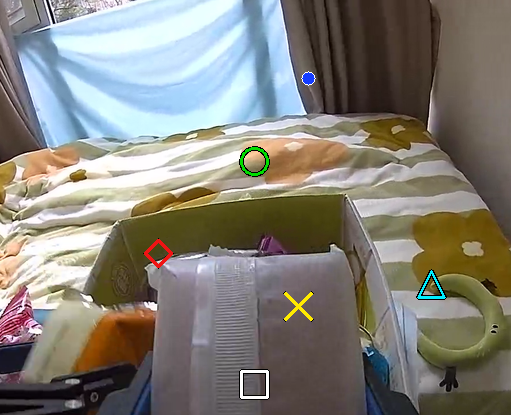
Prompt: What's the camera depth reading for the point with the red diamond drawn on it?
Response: about 37 centimetres

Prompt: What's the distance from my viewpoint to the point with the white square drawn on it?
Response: about 9 centimetres

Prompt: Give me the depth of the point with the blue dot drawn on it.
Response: about 124 centimetres

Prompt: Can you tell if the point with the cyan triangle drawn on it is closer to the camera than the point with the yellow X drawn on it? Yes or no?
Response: no

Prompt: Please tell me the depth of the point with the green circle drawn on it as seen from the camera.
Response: about 94 centimetres

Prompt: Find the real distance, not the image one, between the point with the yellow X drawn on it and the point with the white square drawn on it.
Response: about 3 centimetres

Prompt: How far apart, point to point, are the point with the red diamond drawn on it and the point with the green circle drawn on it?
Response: about 60 centimetres

